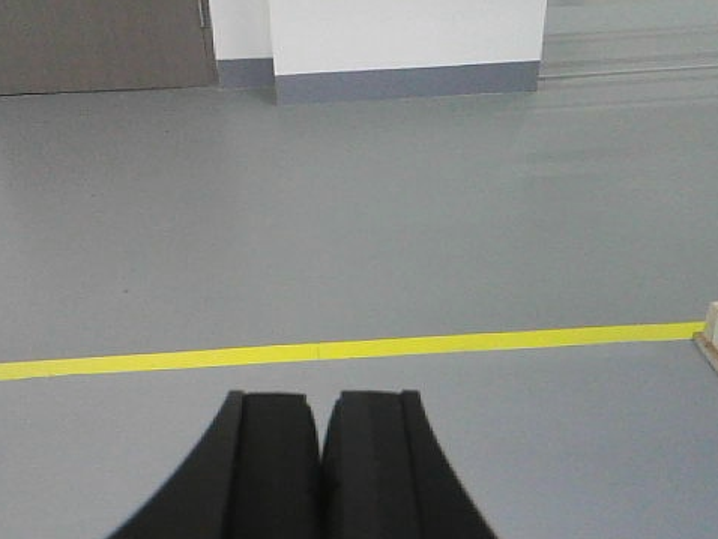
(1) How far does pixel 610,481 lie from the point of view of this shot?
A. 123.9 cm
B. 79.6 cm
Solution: A
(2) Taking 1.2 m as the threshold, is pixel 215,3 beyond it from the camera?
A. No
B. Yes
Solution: B
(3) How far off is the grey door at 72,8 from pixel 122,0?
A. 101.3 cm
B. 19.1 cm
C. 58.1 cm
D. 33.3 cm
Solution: B
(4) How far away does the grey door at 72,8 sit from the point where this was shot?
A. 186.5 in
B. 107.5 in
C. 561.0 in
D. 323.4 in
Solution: B
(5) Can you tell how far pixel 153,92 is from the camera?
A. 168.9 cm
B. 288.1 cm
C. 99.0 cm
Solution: B
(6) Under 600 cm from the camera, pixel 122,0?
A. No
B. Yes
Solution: B
